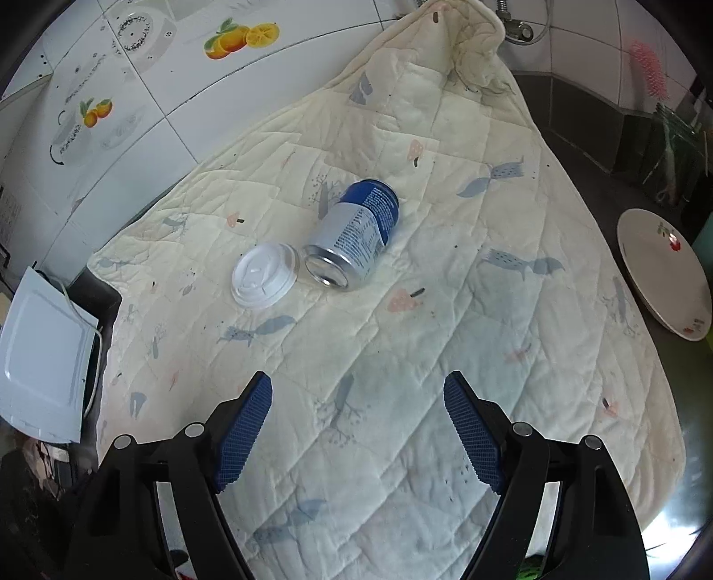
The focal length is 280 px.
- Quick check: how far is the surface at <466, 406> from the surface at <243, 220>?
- 37.9 centimetres
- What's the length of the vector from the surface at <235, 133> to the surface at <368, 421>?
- 40.5 centimetres
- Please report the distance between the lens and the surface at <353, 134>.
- 27.0 centimetres
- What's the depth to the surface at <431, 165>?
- 28.8 centimetres
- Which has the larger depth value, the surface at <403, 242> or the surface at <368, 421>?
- The surface at <403, 242>
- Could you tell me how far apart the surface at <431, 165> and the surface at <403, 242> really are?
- 10.5 centimetres
